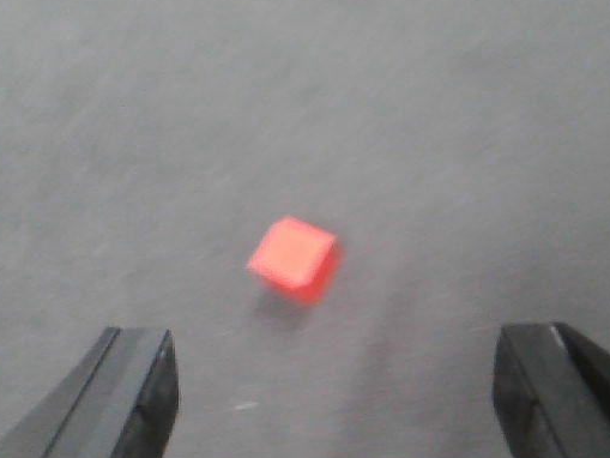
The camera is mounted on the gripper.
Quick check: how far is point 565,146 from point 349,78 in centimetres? 16.0
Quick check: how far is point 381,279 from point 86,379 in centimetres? 27.3
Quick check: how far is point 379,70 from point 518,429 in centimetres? 36.6
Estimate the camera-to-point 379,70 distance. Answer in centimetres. 43.6
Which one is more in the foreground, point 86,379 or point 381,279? point 86,379
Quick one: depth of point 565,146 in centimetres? 37.9
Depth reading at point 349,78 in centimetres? 43.8
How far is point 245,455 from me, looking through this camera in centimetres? 32.8
